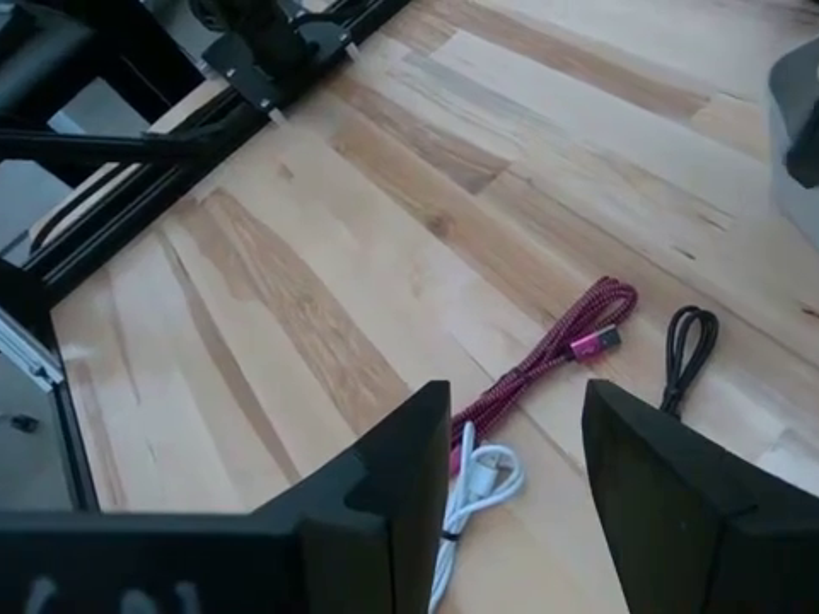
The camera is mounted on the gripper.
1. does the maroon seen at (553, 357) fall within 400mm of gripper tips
Yep.
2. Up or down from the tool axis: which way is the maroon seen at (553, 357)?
Down.
